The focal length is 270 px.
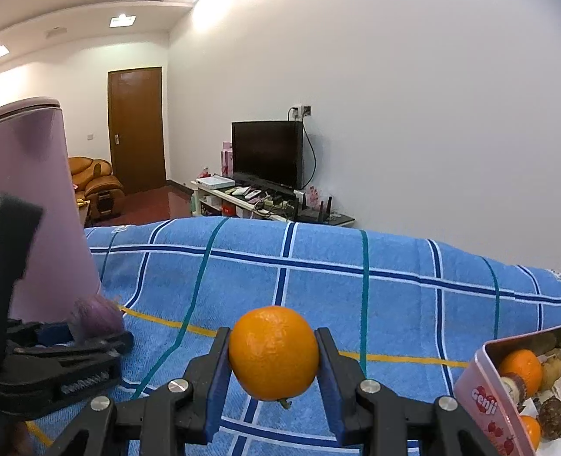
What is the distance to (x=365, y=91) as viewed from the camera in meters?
1.297

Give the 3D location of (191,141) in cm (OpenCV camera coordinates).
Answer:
(-111.9, -114.4, 319.1)

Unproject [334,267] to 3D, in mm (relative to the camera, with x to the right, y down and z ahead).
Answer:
(51, 37, 246)

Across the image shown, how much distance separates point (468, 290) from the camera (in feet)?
0.720

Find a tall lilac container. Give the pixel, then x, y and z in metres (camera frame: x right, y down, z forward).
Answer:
(51, 173), at (-0.203, -0.059, 0.171)

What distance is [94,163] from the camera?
295.9 cm

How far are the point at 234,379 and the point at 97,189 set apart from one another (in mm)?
3221

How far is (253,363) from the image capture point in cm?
8.7

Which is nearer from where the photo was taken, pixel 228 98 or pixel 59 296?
pixel 59 296

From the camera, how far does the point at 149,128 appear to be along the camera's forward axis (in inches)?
147.19

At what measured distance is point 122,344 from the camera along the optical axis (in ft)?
0.525

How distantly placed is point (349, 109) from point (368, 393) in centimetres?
157.9

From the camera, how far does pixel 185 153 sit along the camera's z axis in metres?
3.434

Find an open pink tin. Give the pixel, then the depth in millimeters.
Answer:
[482,393], 120 millimeters

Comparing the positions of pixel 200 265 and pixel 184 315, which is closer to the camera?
pixel 184 315

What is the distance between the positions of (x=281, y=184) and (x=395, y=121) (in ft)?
2.843

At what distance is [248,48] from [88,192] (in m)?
2.278

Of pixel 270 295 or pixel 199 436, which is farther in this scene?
pixel 270 295

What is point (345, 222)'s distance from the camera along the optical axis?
4.895 ft
